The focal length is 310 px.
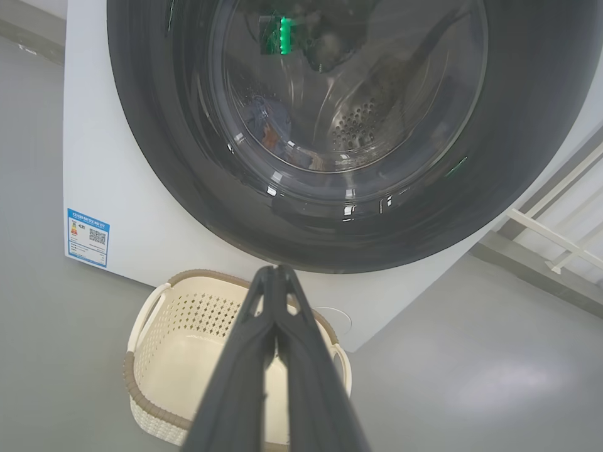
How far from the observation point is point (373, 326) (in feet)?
1.961

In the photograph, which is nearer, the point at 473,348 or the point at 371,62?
the point at 371,62

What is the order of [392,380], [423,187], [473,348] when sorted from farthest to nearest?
1. [473,348]
2. [392,380]
3. [423,187]

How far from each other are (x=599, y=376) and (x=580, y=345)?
16.3 cm

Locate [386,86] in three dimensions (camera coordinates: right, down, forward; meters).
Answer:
(0.098, -0.159, 0.361)

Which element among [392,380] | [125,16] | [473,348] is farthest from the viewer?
[473,348]

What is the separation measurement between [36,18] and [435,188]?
142.5cm

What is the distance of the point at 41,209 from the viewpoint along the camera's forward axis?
1.946 feet

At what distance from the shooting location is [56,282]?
0.498m

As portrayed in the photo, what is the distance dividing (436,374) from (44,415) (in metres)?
0.806

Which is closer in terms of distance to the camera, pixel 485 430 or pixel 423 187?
pixel 423 187

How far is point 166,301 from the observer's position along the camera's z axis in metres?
0.447

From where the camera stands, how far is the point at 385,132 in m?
0.391

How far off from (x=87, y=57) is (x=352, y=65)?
1.002ft

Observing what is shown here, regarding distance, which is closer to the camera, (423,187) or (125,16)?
(125,16)

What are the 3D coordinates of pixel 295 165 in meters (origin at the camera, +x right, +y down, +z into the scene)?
(-0.007, -0.081, 0.420)

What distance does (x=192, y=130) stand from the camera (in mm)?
363

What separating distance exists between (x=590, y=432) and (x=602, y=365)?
0.532 metres

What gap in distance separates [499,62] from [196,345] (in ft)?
1.941

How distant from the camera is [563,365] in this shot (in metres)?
1.103

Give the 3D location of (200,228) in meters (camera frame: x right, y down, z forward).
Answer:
(-0.158, 0.005, 0.473)

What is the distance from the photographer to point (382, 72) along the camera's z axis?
0.352 metres

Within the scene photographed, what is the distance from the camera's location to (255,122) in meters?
0.392
